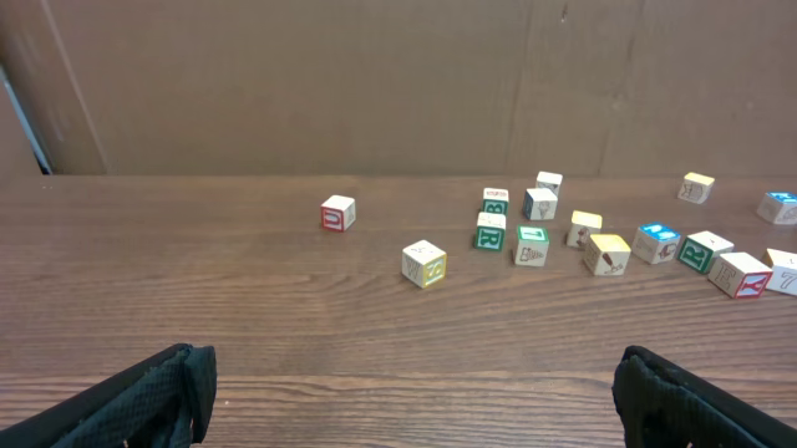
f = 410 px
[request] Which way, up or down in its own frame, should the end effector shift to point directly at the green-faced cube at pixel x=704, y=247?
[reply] down
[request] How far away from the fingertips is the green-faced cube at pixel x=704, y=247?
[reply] 433 mm
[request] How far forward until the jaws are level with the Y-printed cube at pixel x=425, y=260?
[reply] 253 mm
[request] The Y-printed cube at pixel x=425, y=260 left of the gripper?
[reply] no
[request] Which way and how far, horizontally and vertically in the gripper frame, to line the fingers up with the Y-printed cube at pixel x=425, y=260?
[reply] 23 mm right / 123 mm down
